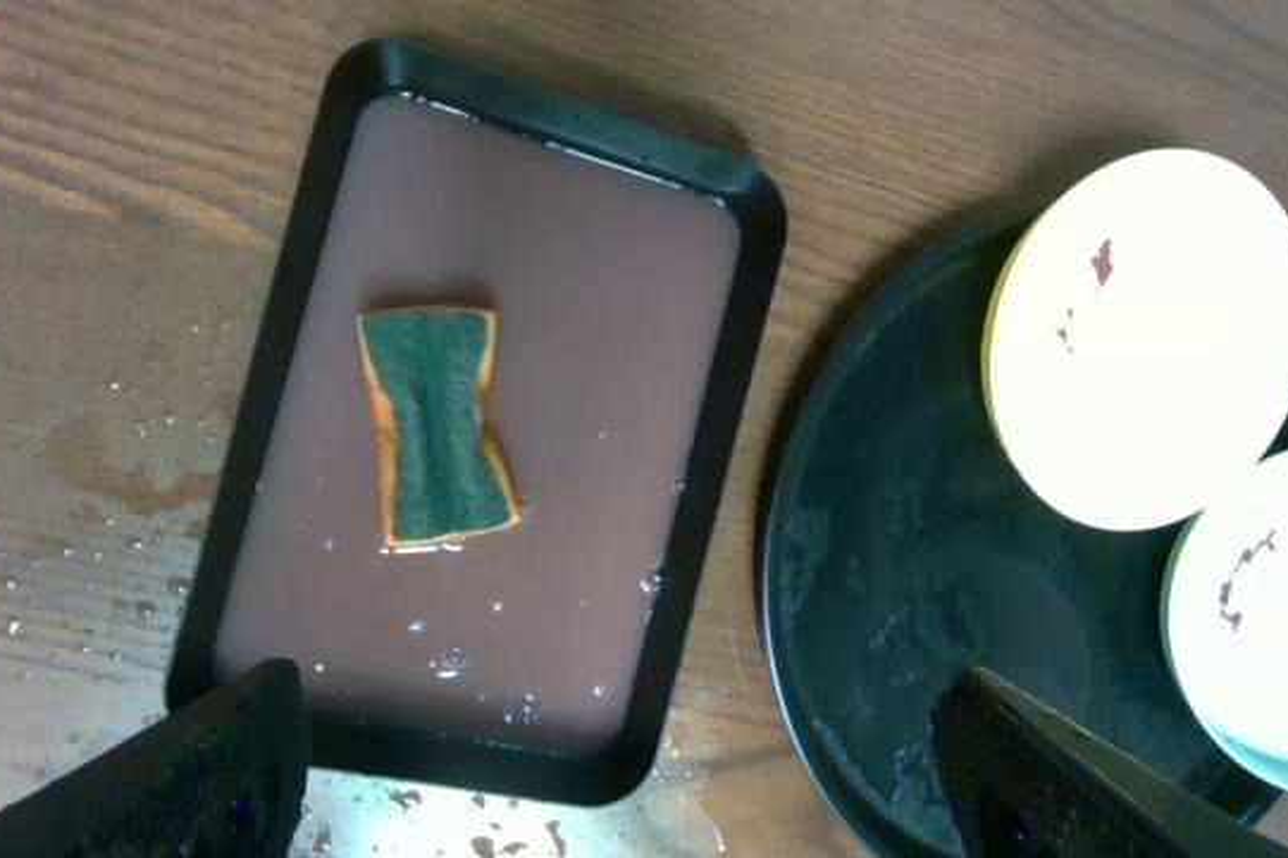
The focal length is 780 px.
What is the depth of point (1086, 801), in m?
0.067
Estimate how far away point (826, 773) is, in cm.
36.3
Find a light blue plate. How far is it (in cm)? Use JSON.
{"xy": [1286, 606], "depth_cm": 42.1}
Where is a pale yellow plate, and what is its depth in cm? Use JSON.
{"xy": [1146, 334], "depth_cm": 39.5}
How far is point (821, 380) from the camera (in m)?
0.361
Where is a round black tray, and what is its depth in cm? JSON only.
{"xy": [881, 623], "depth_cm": 37.7}
